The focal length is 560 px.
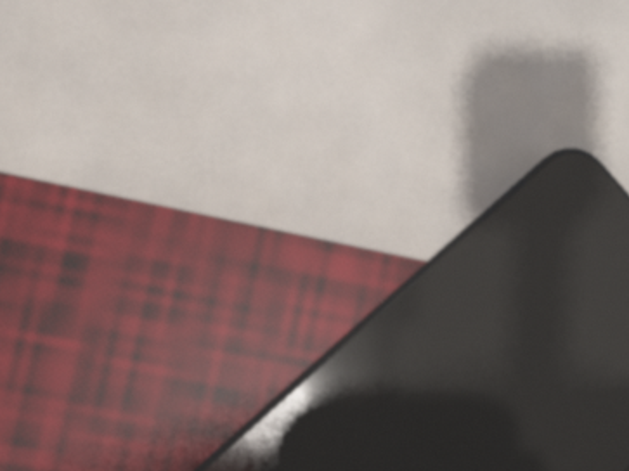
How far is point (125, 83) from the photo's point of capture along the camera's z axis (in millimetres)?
166

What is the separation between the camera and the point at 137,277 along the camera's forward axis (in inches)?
6.28

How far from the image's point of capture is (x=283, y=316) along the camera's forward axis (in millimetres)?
153

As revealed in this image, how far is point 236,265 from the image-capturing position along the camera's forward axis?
0.16m

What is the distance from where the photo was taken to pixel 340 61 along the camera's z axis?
159 millimetres

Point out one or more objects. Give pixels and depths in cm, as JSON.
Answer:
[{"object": "phone", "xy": [447, 438], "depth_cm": 13.6}]

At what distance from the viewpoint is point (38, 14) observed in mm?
171

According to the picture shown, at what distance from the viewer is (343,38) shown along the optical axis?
6.27 inches
